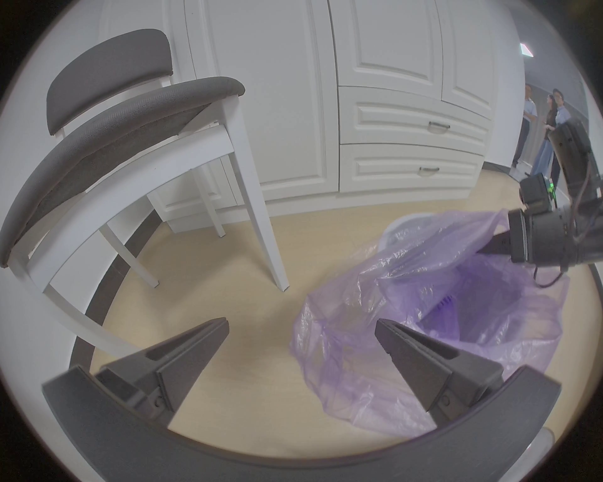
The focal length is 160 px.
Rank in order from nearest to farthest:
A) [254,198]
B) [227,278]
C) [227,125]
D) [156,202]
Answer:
[227,125], [254,198], [227,278], [156,202]

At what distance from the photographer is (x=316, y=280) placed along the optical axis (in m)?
0.44

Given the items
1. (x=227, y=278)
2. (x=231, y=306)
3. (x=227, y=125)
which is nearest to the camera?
(x=227, y=125)

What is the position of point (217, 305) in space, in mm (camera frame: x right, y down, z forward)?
(-230, 179, 405)

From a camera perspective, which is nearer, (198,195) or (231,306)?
(231,306)

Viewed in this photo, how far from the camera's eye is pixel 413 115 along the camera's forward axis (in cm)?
39.2

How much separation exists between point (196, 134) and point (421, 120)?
2.211ft

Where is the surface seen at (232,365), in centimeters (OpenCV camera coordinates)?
(-15.1, 27.6, 29.2)

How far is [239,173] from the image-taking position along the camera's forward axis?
209 millimetres

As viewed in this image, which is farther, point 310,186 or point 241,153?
point 310,186

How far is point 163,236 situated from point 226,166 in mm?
542

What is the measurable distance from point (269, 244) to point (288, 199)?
0.36 m

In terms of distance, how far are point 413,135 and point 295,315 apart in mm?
697

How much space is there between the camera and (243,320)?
37.1cm

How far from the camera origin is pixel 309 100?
38.0cm

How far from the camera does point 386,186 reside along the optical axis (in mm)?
591

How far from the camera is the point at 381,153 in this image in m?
0.50

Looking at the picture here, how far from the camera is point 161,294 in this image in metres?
0.44

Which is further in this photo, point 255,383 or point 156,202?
point 156,202

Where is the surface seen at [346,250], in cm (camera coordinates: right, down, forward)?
(14.6, 2.7, 50.3)

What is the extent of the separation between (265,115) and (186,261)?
578mm

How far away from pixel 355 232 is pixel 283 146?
0.38m

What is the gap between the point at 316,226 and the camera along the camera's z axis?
60.2 cm
